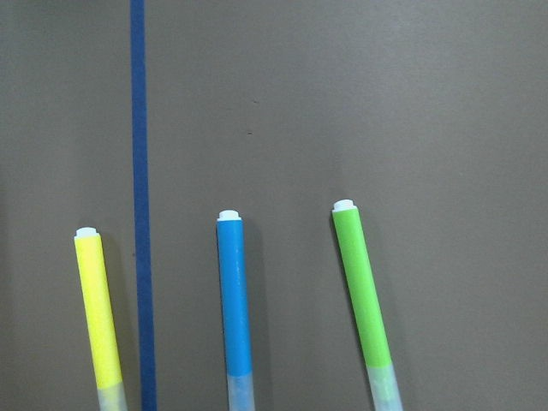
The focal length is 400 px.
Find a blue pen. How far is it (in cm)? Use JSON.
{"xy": [229, 222], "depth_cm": 24.1}
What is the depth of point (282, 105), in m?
0.257
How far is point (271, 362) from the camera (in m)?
0.246
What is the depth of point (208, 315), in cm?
25.1
